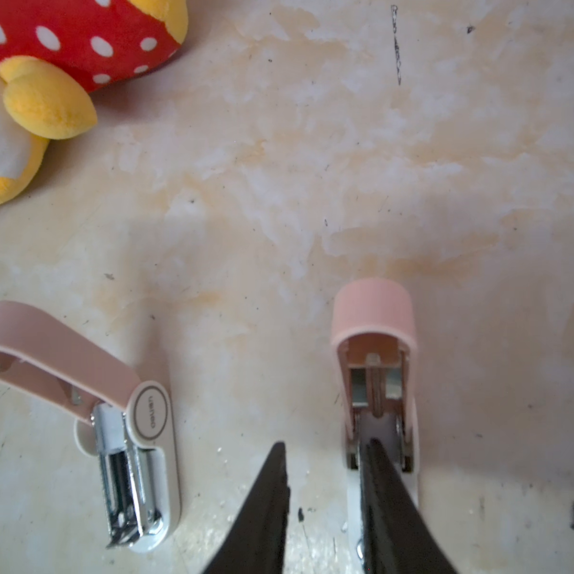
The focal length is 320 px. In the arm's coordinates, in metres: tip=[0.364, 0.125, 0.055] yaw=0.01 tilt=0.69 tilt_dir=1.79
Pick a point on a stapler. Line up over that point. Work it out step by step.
Stapler: pixel (374, 378)
Spot straight below the gripper: (337, 428)
Gap right in the picture ≈ 0.016 m
Gap up in the picture ≈ 0.023 m
Picture right, in the arm's axes = (cos(yaw), sin(yaw)) = (cos(0.01), sin(0.01)) = (1.000, 0.010)
Picture up, in the arm's axes = (-sin(yaw), cos(yaw)) = (-0.010, 1.000)
Move = gap right × picture right + gap up × picture up = 0.016 × (1.000, 0.010) + 0.023 × (-0.010, 1.000) = (0.016, 0.023) m
New position = tip + move = (0.364, 0.125) + (0.016, 0.023) = (0.380, 0.148) m
Length of the move = √(0.016² + 0.023²) = 0.028 m
Lined up to begin with (within 0.02 m)? 0.028 ≥ 0.02, so no
